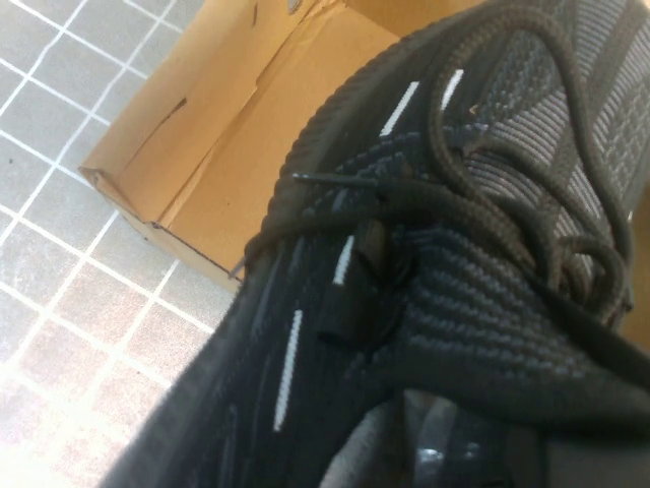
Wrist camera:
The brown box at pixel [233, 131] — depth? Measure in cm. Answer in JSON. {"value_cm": 38.1}
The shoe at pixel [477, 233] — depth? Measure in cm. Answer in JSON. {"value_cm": 10.1}
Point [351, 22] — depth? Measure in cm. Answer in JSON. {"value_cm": 39.8}
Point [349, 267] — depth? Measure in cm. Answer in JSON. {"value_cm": 10.4}
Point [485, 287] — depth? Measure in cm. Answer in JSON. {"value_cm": 9.3}
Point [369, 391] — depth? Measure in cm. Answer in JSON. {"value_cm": 9.7}
